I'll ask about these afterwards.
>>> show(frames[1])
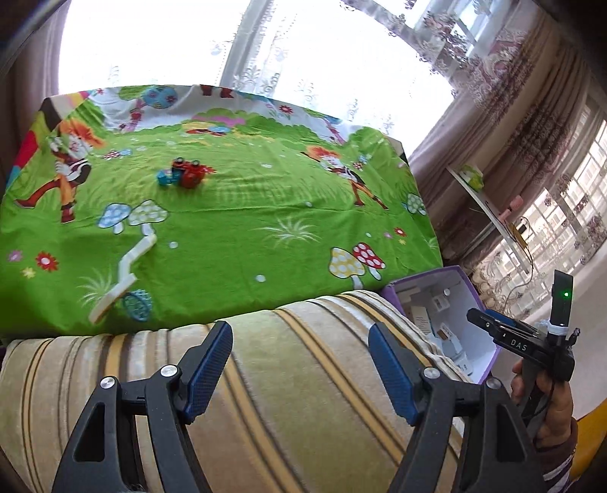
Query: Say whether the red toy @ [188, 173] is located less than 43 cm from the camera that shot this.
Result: yes
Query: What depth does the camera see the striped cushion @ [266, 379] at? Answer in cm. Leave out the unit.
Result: 13.8
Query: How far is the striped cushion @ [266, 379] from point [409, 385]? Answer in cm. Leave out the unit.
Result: 9.9
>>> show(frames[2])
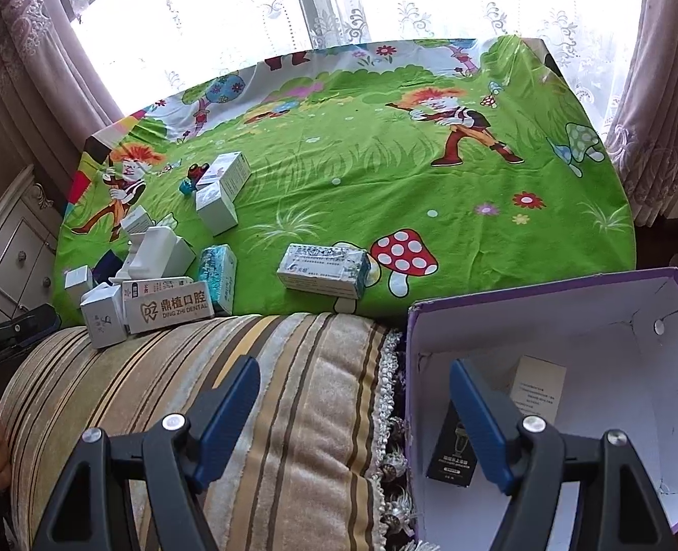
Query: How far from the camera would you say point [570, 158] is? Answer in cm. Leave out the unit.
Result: 28.6
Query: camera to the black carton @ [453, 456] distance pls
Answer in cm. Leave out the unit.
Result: 22.6
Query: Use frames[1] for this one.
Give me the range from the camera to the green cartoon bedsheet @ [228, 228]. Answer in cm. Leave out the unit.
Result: 29.8
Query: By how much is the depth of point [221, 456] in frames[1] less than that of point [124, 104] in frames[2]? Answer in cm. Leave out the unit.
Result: 56.6
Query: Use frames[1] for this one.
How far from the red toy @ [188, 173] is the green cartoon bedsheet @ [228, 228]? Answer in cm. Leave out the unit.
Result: 10.9
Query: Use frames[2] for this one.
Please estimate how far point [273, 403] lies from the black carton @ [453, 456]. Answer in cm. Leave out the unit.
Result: 17.4
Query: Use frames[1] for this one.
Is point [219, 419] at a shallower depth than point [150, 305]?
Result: yes
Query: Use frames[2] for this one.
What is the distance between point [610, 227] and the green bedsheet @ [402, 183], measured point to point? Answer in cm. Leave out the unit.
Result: 23.9
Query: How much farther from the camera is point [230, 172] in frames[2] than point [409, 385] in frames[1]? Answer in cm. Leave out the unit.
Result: 30.6
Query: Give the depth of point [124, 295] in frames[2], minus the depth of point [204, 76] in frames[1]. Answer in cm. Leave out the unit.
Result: -28.0
